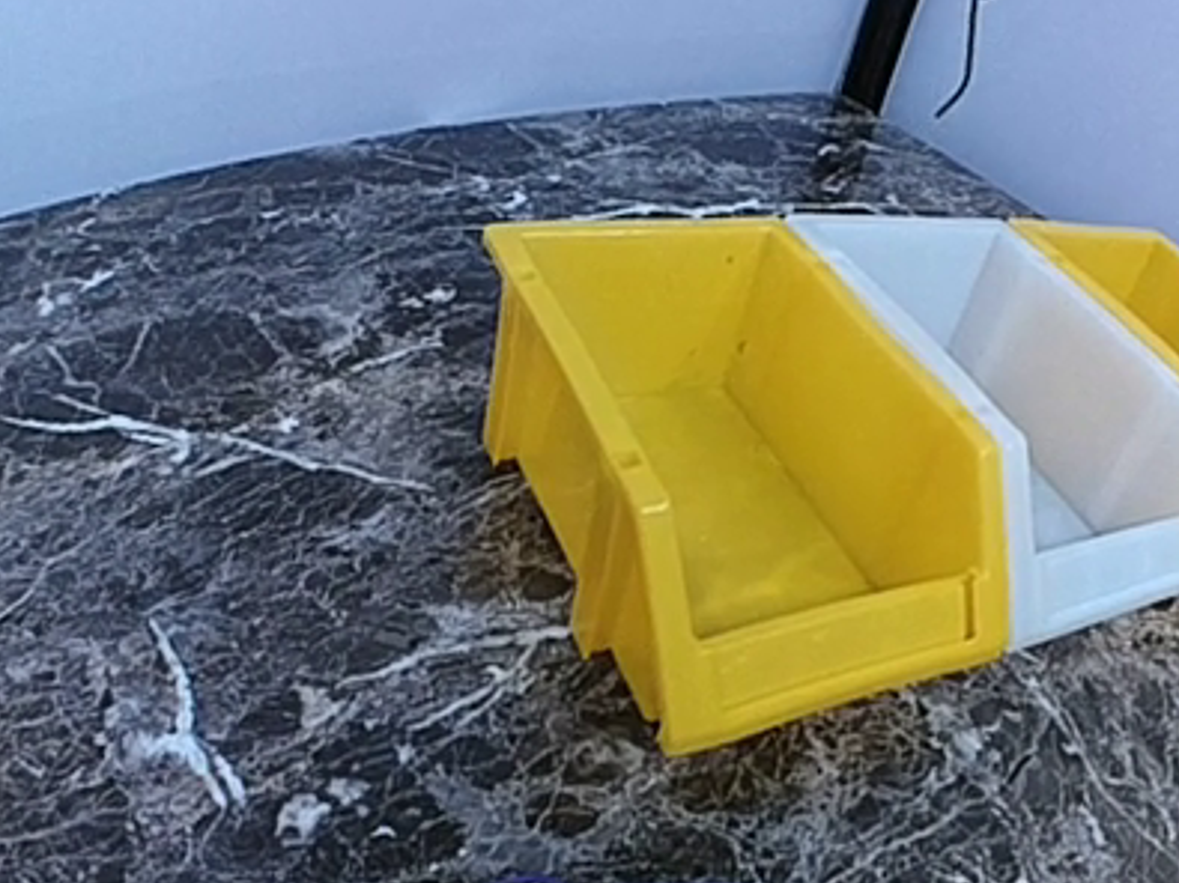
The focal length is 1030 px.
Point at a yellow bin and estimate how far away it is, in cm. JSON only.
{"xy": [768, 496], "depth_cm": 37.9}
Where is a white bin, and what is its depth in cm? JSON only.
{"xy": [1108, 442], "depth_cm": 39.7}
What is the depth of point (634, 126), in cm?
61.9
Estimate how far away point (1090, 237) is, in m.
0.463
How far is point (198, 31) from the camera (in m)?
0.449
